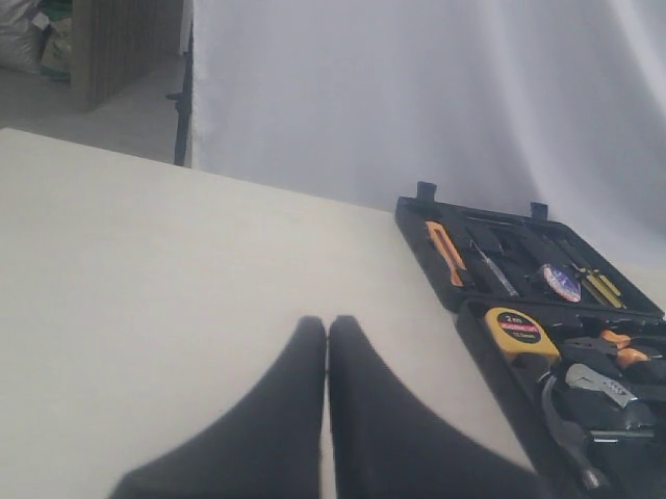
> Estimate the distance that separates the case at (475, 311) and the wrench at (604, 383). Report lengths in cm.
11.0 centimeters
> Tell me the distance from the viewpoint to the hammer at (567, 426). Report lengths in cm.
33.3 centimeters
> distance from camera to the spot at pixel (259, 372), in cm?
35.1 centimeters
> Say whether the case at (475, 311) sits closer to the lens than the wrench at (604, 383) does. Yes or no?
no
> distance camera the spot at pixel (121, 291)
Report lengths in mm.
394 millimeters
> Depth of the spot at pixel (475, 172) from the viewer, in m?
0.681 meters
